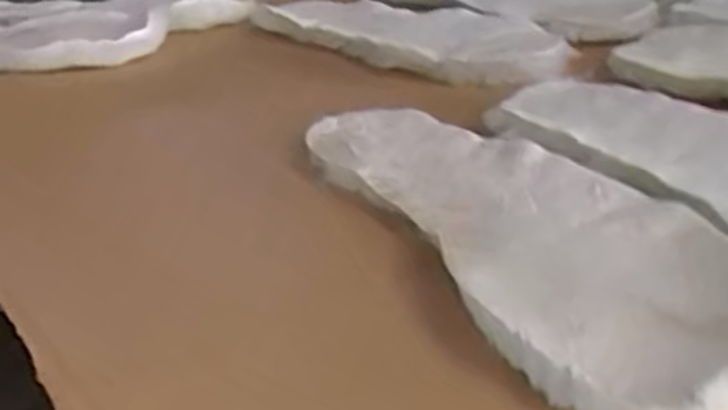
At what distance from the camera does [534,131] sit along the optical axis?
419 mm

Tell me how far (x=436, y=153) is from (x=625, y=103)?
0.104 meters

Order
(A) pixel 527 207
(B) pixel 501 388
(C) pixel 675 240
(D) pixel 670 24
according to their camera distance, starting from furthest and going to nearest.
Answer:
1. (D) pixel 670 24
2. (A) pixel 527 207
3. (C) pixel 675 240
4. (B) pixel 501 388

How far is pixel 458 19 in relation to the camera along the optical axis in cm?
63.5

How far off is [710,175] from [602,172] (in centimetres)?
4.4

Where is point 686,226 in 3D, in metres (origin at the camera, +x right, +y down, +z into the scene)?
(0.121, 0.008, 0.332)

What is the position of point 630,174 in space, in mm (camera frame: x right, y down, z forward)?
(114, -14, 375)

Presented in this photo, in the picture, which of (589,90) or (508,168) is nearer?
(508,168)

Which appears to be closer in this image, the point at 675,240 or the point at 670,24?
the point at 675,240

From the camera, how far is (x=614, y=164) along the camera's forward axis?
385 mm

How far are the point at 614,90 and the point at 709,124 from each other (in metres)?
0.066

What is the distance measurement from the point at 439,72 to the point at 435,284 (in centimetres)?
24.2

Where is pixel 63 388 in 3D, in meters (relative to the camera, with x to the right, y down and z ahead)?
(-0.107, 0.065, 0.318)

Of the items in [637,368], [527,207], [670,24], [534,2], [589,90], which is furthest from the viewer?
[534,2]

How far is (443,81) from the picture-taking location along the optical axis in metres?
0.555

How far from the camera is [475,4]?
661 millimetres

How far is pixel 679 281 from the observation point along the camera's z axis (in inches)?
11.68

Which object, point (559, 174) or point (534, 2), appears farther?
point (534, 2)

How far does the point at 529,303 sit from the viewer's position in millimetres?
296

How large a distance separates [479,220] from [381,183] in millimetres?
65

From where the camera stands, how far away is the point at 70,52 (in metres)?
0.652

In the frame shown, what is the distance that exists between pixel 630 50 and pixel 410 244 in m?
0.239

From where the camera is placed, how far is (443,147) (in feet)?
1.413
